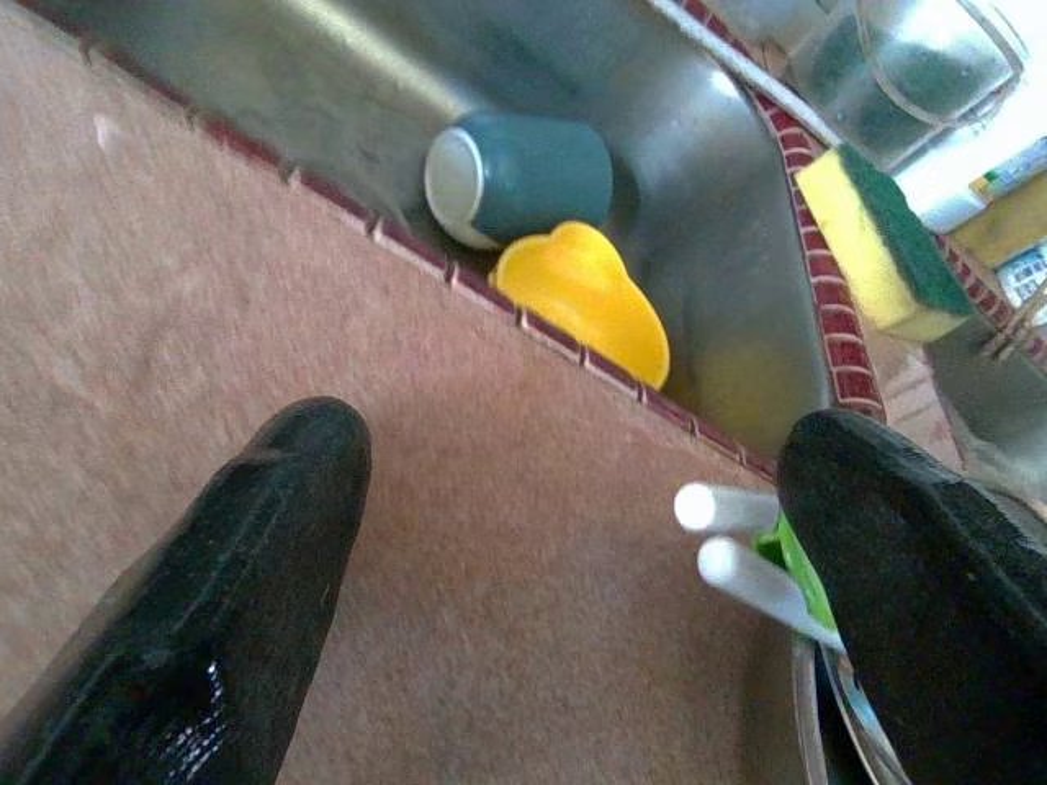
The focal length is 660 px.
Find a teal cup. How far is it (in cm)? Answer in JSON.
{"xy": [511, 175], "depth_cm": 36.8}
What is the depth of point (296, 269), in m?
0.130
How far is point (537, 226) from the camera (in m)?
0.387
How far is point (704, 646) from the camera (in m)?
0.151
